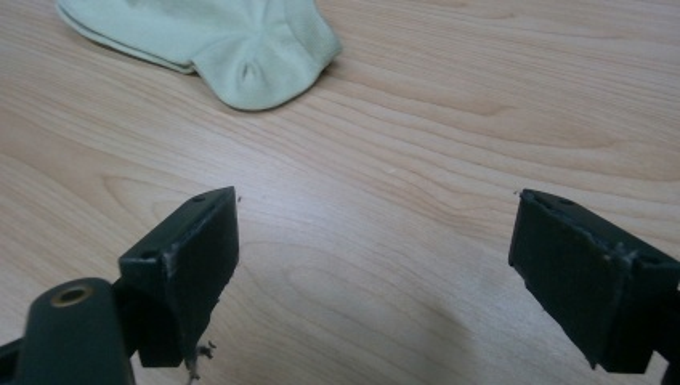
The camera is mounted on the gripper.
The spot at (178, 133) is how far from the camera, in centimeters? About 17.2 cm from the camera.
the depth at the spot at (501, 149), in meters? The camera is 0.165 m from the spot at (501, 149).
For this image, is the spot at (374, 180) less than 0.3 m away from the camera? Yes
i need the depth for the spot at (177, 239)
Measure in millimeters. I'd say 66 mm.
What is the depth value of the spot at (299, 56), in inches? 7.7 in, roughly.
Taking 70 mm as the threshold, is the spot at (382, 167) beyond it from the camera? Yes
